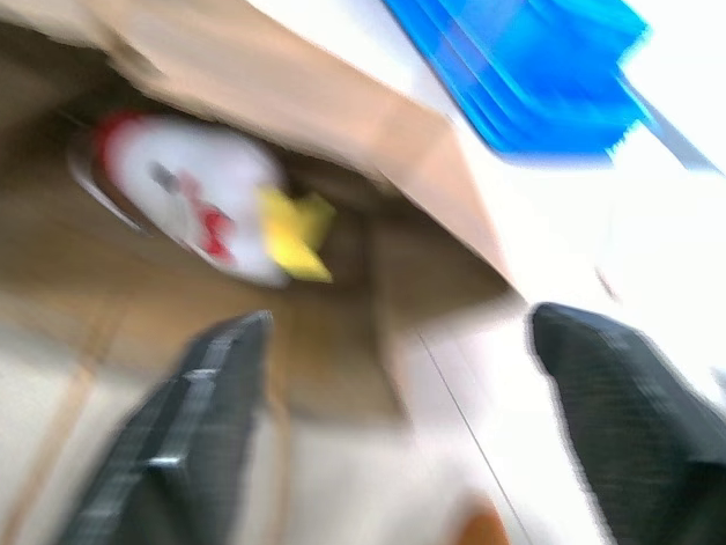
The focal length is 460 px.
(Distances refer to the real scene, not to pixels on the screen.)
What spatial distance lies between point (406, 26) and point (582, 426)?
475mm

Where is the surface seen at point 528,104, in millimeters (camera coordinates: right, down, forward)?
(141, -142, 387)

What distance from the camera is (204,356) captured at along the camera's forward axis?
0.241 ft

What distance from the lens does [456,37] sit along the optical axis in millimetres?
417

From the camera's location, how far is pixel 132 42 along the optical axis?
11.0 cm

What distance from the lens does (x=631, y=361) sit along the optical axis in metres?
0.07

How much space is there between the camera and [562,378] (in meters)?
0.09

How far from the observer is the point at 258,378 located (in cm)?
9.2

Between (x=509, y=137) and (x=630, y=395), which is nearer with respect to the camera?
(x=630, y=395)

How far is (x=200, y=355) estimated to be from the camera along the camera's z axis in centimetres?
7.4

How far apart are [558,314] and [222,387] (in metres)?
0.07

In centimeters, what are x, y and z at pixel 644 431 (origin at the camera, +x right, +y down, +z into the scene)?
(4.0, 2.2, 6.4)

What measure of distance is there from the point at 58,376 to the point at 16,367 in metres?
0.01

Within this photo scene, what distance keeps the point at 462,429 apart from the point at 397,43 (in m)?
0.39

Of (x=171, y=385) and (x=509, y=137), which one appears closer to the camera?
(x=171, y=385)

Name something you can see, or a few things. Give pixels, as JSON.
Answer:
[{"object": "white plush toy", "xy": [197, 191]}]

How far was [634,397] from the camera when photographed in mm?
66

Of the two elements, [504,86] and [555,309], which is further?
[504,86]
